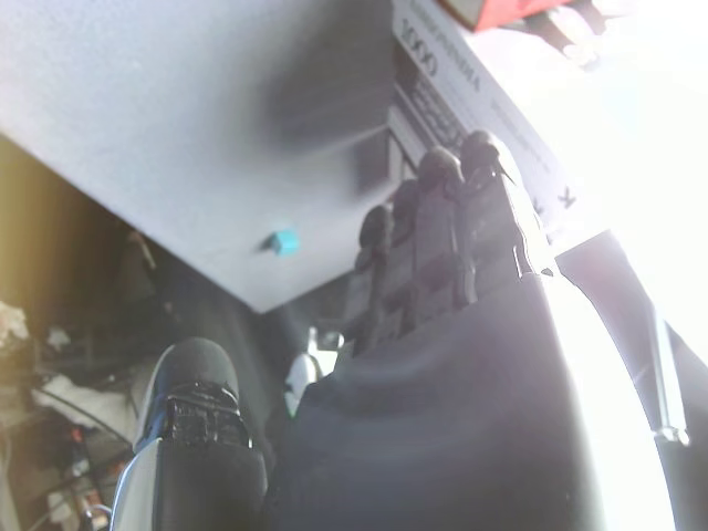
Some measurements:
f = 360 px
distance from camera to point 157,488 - 57 millimeters
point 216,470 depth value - 63 millimeters
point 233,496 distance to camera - 62 millimeters
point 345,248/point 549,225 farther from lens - point 345,248
